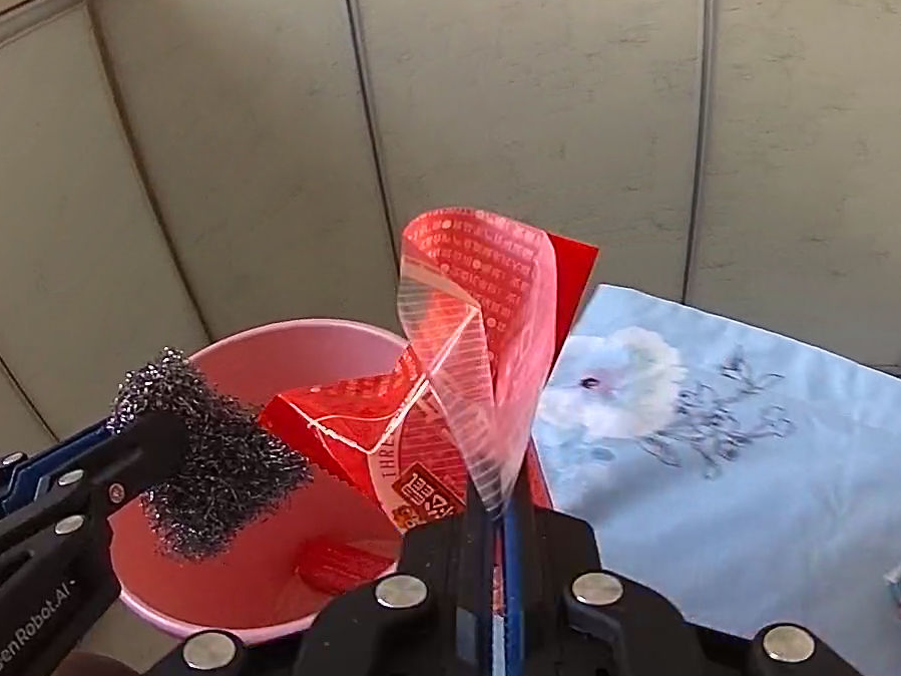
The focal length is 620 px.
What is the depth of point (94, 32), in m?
0.652
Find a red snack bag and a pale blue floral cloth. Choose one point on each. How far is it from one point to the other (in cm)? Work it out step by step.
Red snack bag: at (487, 302), depth ≈ 13.9 cm
Pale blue floral cloth: at (749, 473), depth ≈ 28.4 cm
Difference across the image ≈ 15.5 cm
Depth difference = 28.4 − 13.9 = 14.5 cm
Straight-line distance = √(difference across the image² + depth difference²) = √(15.5² + 14.5²) = 21.2 cm
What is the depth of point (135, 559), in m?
0.289
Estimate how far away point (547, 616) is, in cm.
7.7
